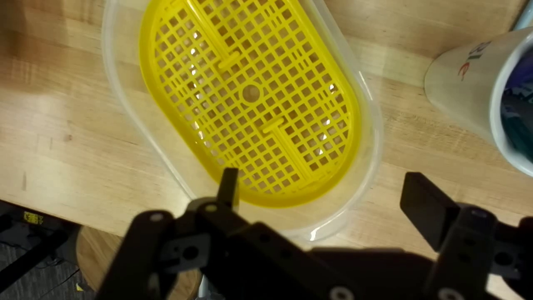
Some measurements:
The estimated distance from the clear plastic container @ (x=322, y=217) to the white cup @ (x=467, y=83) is 18.0 cm.
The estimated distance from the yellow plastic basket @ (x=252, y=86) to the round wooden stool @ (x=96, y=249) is 72.3 cm.
